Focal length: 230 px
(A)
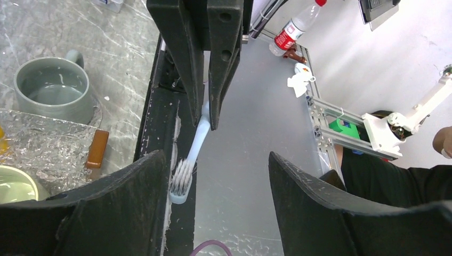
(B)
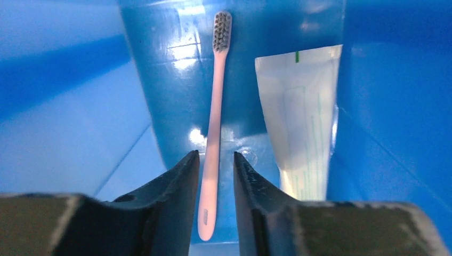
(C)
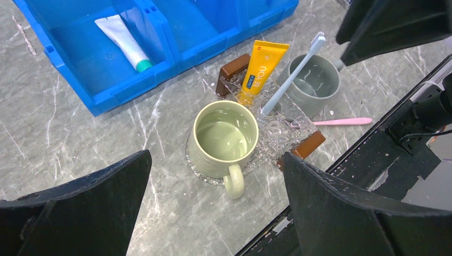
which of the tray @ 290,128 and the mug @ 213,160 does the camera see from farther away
tray
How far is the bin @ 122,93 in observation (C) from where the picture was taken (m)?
0.363
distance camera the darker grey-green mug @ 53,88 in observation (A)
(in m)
0.406
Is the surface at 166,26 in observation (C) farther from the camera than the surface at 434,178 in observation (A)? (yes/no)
No.
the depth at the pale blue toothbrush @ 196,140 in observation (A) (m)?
0.184
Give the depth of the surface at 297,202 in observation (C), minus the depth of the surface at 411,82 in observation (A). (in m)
-1.310
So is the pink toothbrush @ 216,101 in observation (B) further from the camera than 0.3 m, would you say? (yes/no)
No.
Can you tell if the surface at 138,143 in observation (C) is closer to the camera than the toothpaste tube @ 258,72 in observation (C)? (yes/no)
No.
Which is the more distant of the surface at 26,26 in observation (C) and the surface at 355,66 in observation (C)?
surface at 355,66 in observation (C)
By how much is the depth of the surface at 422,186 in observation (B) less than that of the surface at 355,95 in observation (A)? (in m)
1.416
